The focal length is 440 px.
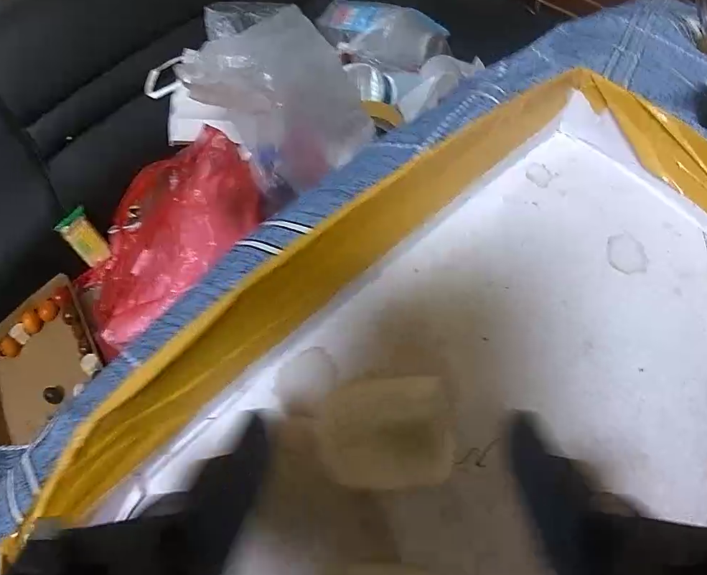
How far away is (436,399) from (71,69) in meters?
0.751

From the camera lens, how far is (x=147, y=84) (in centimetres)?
62.9

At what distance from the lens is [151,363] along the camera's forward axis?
107 mm

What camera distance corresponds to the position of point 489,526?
0.118m

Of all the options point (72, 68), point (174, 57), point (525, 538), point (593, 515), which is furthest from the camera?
point (174, 57)

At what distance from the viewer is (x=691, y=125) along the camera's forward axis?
22.4cm

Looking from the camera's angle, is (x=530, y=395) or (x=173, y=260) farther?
(x=173, y=260)

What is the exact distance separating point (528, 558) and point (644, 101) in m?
0.210

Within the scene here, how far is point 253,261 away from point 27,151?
2.107ft

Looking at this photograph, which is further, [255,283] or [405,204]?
[405,204]

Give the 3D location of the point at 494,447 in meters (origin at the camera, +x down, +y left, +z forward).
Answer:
(0.052, -0.045, 0.132)

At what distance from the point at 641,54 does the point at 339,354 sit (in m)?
0.357

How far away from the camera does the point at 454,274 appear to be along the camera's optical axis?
0.552 ft

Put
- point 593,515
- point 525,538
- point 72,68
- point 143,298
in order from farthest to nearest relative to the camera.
point 72,68
point 143,298
point 525,538
point 593,515

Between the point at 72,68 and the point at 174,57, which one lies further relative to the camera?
the point at 174,57

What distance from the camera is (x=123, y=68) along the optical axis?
610 mm

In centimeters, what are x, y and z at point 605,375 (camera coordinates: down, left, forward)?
(3.2, -9.2, 14.2)

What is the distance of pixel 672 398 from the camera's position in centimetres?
13.4

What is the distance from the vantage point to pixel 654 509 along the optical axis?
0.369ft

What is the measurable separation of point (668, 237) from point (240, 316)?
19.5cm

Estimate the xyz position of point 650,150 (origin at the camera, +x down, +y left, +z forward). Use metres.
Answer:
(-0.073, -0.152, 0.183)

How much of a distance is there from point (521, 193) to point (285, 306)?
0.123m

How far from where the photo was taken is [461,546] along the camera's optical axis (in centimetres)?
11.5
